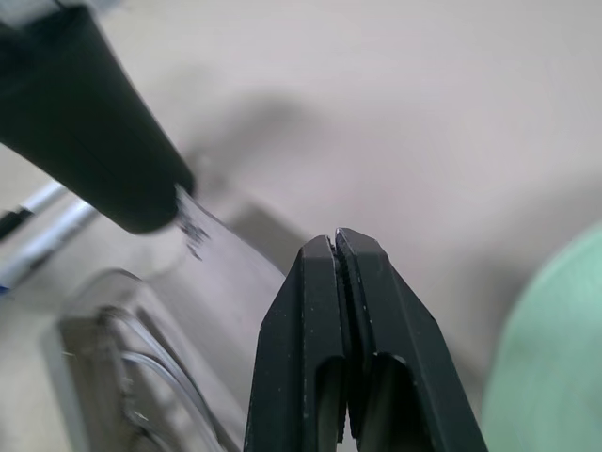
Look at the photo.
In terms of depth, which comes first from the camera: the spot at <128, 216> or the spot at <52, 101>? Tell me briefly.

The spot at <52, 101> is nearer.

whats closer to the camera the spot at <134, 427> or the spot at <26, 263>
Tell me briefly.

Looks like the spot at <134, 427>.

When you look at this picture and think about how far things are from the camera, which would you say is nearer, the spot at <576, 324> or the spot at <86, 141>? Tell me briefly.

The spot at <576, 324>.

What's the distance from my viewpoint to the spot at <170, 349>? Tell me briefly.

That's 19.0 cm.

